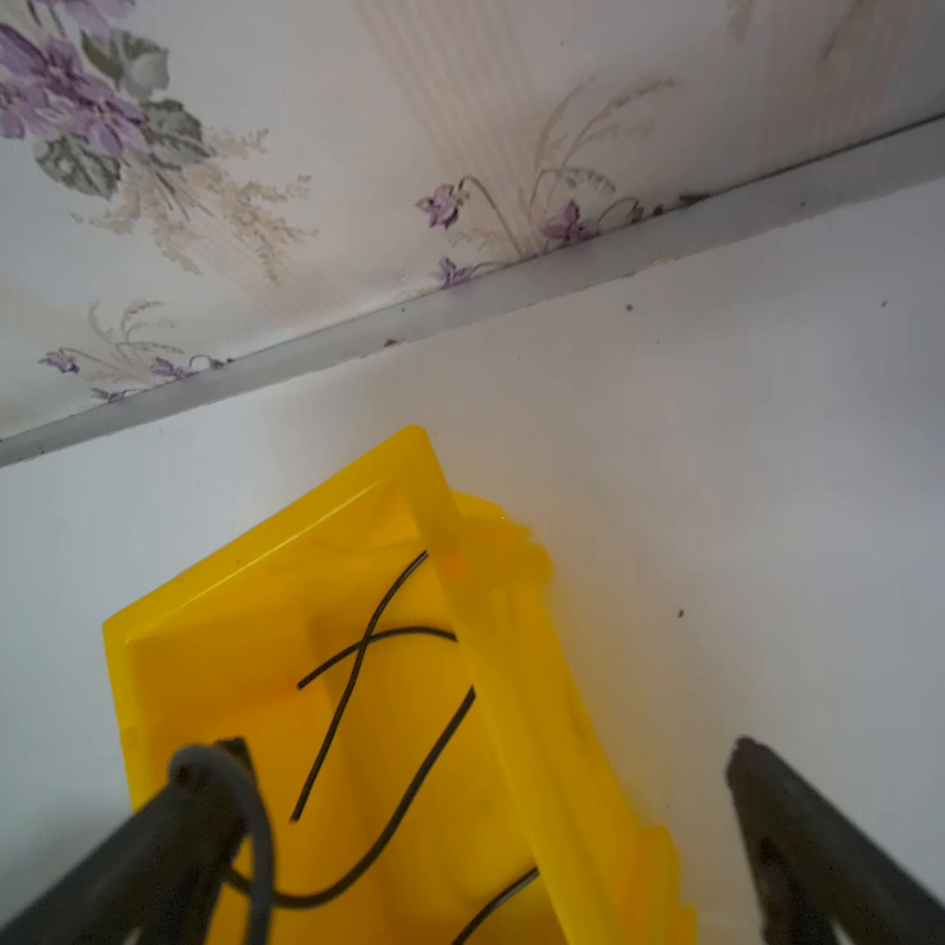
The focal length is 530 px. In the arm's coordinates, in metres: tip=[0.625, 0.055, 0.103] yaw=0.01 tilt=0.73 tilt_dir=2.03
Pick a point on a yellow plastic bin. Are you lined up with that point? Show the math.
Yellow plastic bin: pixel (216, 644)
Spot straight below the gripper: (511, 742)
Gap right in the picture ≈ -0.113 m
Gap up in the picture ≈ 0.010 m
Picture right, in the arm's axes = (cos(yaw), sin(yaw)) = (cos(0.01), sin(0.01)) = (1.000, 0.010)
Picture up, in the arm's axes = (-sin(yaw), cos(yaw)) = (-0.010, 1.000)
Move = gap right × picture right + gap up × picture up = -0.113 × (1.000, 0.010) + 0.010 × (-0.010, 1.000) = (-0.113, 0.009) m
Goal = tip + move = (0.625, 0.055) + (-0.113, 0.009) = (0.512, 0.064) m
Distance to move = √((-0.113)² + 0.009²) = 0.113 m
Lined up (within 0.02 m)? 0.113 ≥ 0.02, so no
